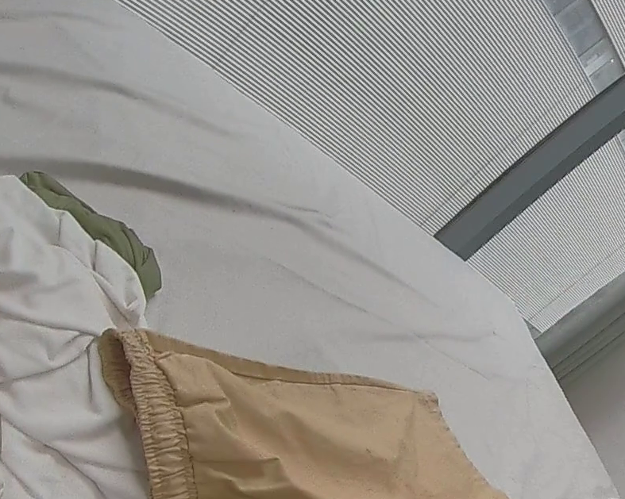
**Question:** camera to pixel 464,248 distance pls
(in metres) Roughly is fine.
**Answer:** ~1.48 metres.

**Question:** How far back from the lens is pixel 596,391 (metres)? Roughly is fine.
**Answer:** ~1.71 metres.

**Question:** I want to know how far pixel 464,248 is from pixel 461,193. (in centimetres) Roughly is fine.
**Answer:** ~21 centimetres.

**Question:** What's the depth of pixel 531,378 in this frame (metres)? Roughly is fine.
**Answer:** ~0.99 metres.

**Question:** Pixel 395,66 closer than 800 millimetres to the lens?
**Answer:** No.

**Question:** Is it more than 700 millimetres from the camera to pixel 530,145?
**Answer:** Yes.

